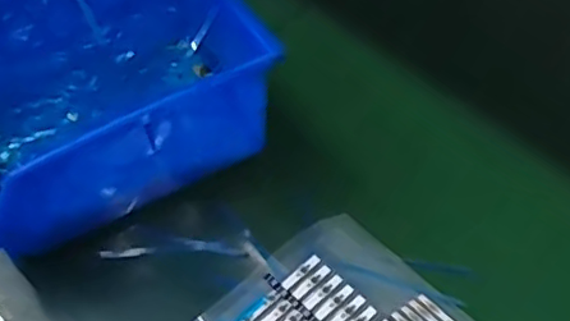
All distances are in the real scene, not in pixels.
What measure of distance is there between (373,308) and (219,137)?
99 millimetres

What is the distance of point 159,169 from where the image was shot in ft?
1.017

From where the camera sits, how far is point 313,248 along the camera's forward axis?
12.20 inches

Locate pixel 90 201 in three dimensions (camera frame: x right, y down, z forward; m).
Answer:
(-0.084, 0.018, 0.298)

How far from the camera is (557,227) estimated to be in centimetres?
53.6

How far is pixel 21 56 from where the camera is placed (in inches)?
13.19

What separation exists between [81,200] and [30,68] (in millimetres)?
85

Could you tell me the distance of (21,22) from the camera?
326mm

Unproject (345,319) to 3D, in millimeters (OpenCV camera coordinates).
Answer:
(24, 65, 289)

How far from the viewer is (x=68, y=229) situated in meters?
0.305

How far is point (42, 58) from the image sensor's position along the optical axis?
0.340 m

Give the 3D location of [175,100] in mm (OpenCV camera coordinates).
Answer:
(-43, -23, 278)

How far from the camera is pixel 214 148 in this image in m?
0.319

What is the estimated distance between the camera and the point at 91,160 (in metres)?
0.277
